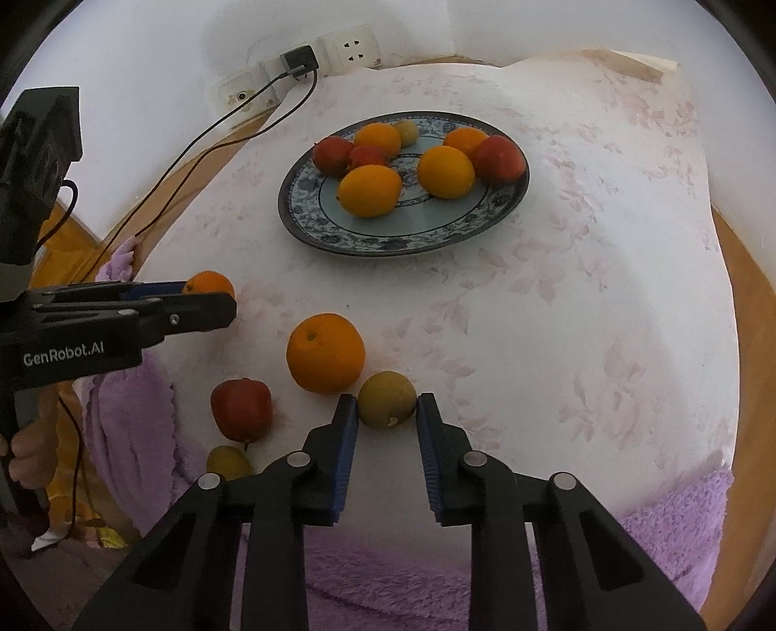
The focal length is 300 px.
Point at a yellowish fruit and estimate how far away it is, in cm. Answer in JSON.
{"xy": [386, 395], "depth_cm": 11.4}
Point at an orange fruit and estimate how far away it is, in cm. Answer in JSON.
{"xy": [324, 351], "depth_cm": 11.7}
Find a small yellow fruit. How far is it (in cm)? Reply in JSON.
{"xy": [227, 461], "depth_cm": 11.4}
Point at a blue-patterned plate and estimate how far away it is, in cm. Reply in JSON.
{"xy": [424, 222], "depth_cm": 17.1}
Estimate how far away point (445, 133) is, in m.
0.213
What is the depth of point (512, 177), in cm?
15.3
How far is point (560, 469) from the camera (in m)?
0.103
